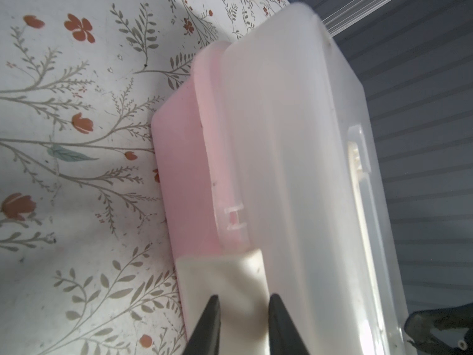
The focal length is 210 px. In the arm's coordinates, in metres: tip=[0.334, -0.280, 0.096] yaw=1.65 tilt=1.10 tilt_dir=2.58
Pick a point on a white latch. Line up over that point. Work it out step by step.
White latch: pixel (229, 275)
Going straight down, the gripper lands at: (239, 308)
Offset right in the image ≈ -0.003 m
Offset up in the image ≈ 0.013 m
Image right, in the arm's axes = (cos(yaw), sin(yaw)) = (cos(1.65), sin(1.65)) = (-0.079, 0.997)
Image up, in the arm's axes = (-sin(yaw), cos(yaw)) = (-0.997, -0.079)
Move = offset right · image right + offset up · image up = -0.003 · (-0.079, 0.997) + 0.013 · (-0.997, -0.079) = (-0.013, -0.004) m
New position = tip + move = (0.334, -0.280) + (-0.013, -0.004) = (0.321, -0.284) m
Length of the move = √((-0.013)² + (-0.004)²) = 0.014 m
Lined up to begin with (within 0.02 m)? 0.014 < 0.02, so yes
